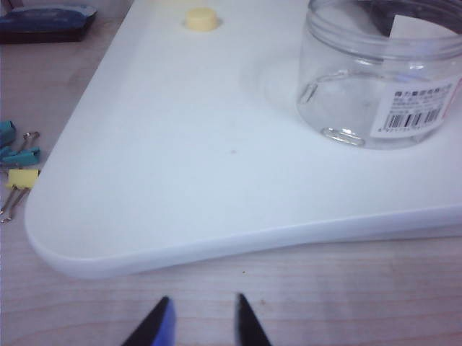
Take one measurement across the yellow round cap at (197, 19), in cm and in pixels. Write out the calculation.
True size ~ 3.1 cm
Endpoints: (186, 19), (216, 19)
Size in pixels = 216 - 186 = 30 px
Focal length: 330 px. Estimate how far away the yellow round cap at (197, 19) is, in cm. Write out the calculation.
Distance from the camera = focal length * true size / size in pixels = 330 * 3.1 / 30 = 34.1 cm
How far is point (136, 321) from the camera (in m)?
0.190
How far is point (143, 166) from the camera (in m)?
0.202
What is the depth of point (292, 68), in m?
0.274
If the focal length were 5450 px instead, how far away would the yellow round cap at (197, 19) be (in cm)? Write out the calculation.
Distance from the camera = focal length * true size / size in pixels = 5450 * 3.1 / 30 = 563.2 cm
